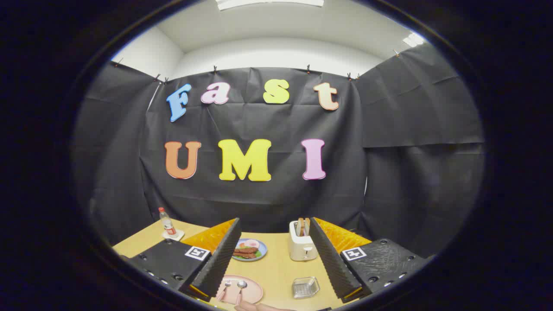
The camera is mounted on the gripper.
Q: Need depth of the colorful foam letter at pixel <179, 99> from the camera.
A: 83.7cm
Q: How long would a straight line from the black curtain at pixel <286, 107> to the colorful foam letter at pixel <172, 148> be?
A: 92.0cm
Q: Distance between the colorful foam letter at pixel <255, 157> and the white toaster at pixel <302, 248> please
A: 66.0cm
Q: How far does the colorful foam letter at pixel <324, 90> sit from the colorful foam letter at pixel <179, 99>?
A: 122.6cm
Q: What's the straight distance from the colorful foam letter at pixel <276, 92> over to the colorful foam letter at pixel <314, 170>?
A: 69.8cm
